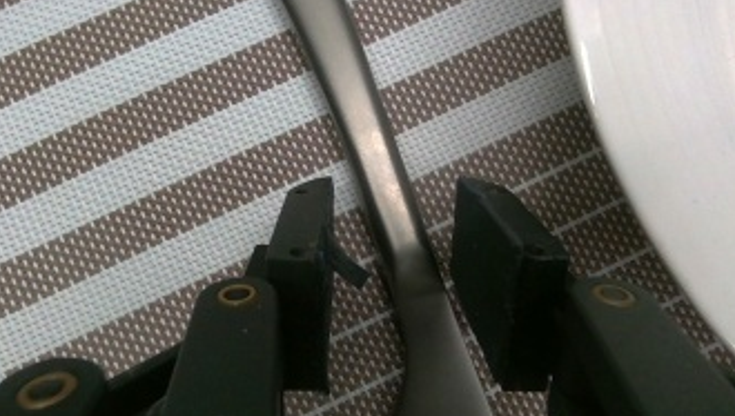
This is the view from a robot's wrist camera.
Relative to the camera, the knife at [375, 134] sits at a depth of 4.3 inches.
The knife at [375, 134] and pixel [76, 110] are 2.8 inches apart.
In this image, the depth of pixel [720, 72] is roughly 3.5 inches.
